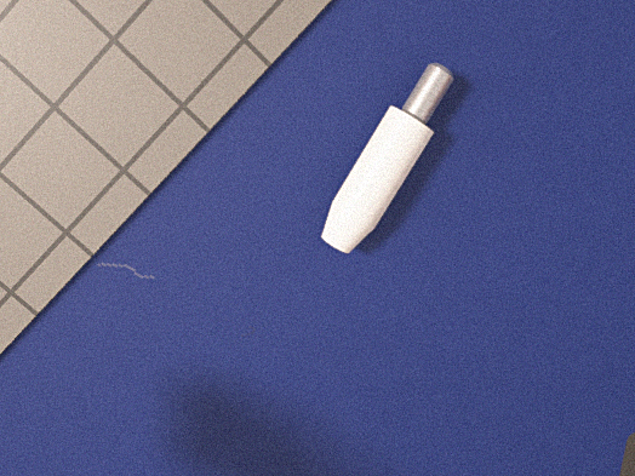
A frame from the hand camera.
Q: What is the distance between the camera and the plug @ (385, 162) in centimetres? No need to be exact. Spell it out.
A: Twelve centimetres.
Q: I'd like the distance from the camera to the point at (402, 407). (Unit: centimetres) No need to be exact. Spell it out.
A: Fourteen centimetres.
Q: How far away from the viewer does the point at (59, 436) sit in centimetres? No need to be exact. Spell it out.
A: Fourteen centimetres.
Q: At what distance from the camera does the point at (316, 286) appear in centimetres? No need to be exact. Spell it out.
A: Thirteen centimetres.
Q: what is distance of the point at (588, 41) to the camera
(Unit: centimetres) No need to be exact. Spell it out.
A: Twelve centimetres.
